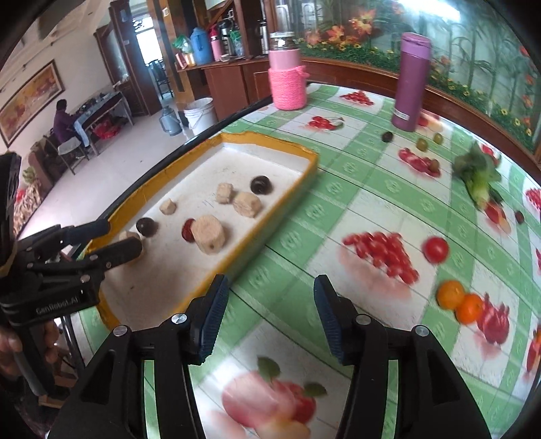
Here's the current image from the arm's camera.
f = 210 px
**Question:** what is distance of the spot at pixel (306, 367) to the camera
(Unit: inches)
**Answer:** 5.7 inches.

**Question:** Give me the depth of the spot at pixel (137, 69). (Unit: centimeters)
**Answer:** 215.2 centimeters.

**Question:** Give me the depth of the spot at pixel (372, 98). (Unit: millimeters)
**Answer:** 415 millimeters.

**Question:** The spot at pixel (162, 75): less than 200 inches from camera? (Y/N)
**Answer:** Y.

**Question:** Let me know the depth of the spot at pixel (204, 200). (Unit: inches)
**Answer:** 10.7 inches.

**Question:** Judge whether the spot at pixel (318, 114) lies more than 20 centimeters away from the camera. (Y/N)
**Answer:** Y.

